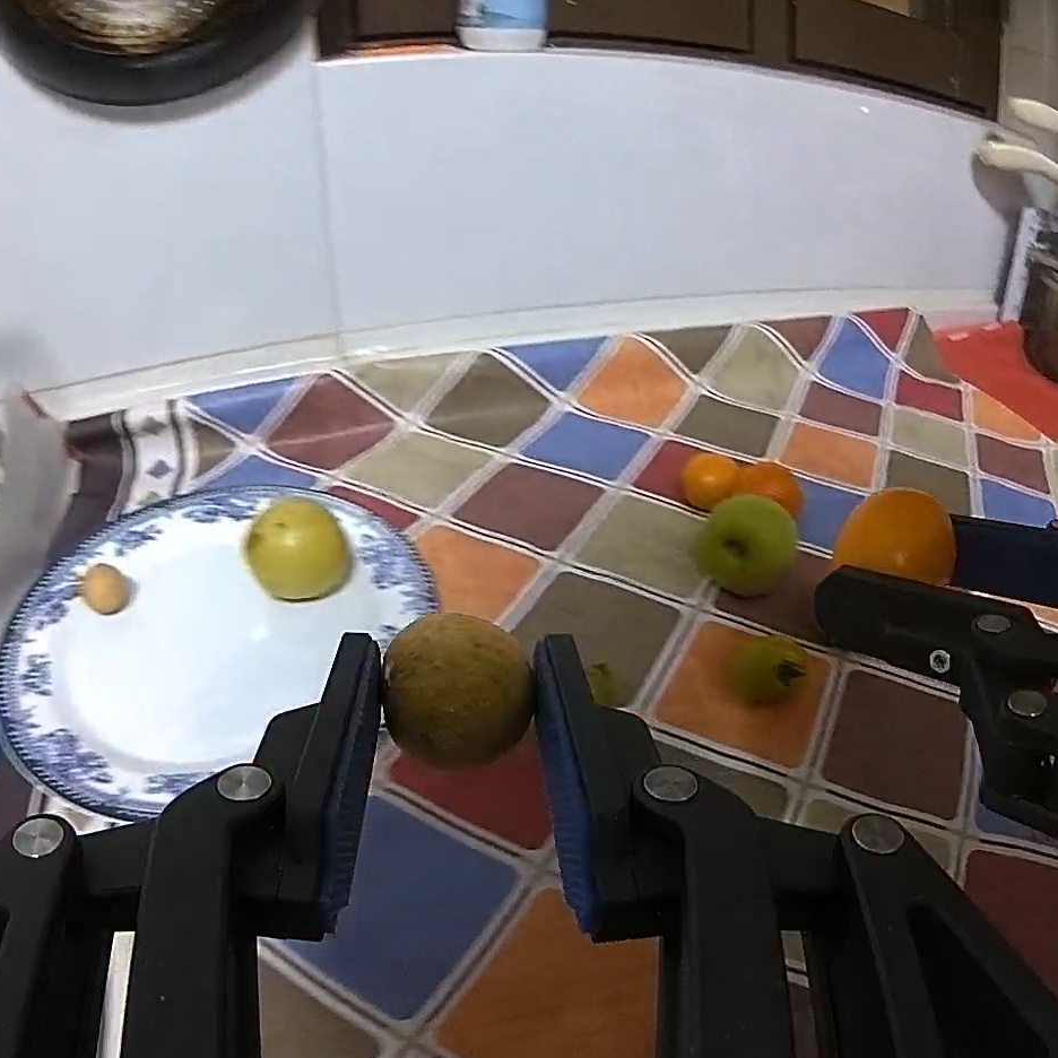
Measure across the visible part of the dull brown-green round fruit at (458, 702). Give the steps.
Actual size ≈ 2.6 cm
Opposite edges: (458, 613), (458, 769)
Apparent size = 769 - 613 = 156 px
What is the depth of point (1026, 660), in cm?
8.6
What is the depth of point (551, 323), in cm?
49.8
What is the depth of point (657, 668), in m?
0.288
